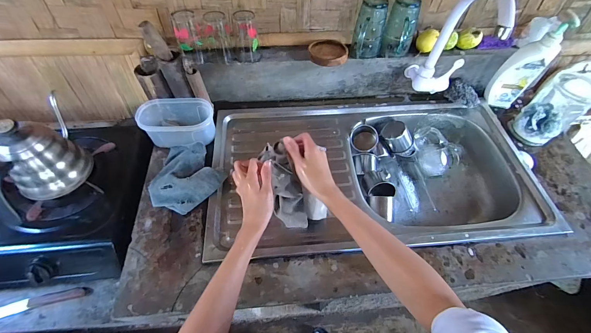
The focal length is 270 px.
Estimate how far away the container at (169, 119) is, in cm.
66.9
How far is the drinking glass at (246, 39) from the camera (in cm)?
66.3
